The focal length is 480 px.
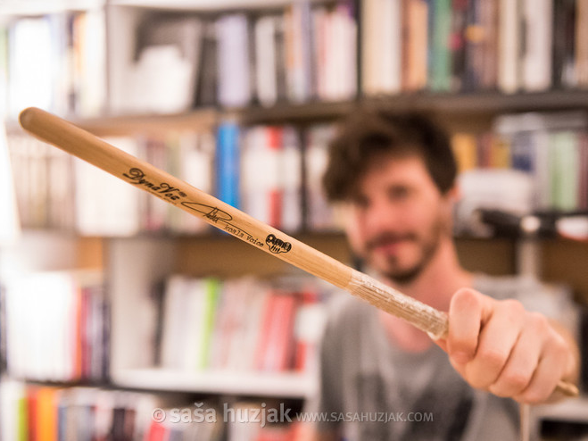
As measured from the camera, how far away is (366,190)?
1022 millimetres

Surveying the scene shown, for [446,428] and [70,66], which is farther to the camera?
[70,66]

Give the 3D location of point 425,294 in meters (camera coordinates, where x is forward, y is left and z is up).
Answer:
(0.97, -0.26, -0.15)

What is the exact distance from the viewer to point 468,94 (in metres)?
1.24

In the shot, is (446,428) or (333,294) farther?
(333,294)

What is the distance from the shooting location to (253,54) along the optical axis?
1.43m

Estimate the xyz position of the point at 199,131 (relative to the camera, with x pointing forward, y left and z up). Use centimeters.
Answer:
(171, 34, 32)

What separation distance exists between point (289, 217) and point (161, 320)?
21.4 inches

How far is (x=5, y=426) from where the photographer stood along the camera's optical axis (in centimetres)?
147

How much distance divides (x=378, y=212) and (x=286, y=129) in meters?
0.50

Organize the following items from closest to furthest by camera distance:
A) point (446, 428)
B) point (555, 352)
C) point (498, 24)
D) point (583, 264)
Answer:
1. point (555, 352)
2. point (446, 428)
3. point (498, 24)
4. point (583, 264)

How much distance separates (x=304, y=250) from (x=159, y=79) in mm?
1408

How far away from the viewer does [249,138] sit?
1.42m

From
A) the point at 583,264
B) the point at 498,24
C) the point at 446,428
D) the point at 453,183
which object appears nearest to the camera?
the point at 446,428

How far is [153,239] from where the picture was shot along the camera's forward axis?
1603 mm

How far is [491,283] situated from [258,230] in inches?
34.6

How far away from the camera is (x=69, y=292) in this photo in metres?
1.50

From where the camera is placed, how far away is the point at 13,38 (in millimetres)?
1549

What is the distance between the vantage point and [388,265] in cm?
103

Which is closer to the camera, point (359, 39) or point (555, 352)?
point (555, 352)

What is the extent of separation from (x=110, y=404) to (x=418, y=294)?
1.00 meters

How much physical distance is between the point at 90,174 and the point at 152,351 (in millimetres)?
589

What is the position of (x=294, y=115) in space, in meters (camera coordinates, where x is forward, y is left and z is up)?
(1.54, 0.00, 0.33)
